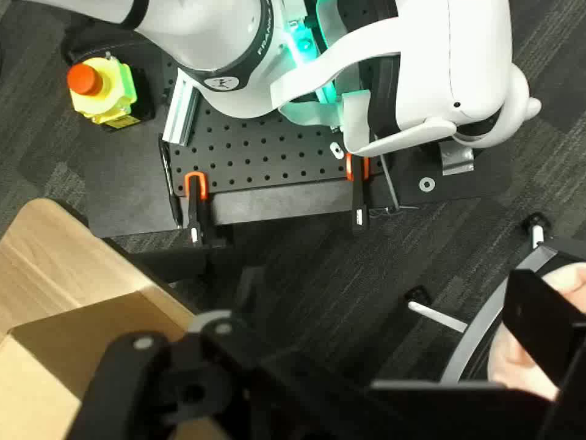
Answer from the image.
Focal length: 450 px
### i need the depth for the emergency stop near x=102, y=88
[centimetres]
60.2 centimetres

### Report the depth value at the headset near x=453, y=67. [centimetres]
37.1 centimetres

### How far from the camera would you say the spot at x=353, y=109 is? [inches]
19.5 inches

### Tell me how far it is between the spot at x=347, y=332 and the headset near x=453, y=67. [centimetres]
112.9 centimetres

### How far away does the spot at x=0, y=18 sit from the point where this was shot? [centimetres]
165.1 centimetres

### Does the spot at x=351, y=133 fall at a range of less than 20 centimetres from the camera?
No

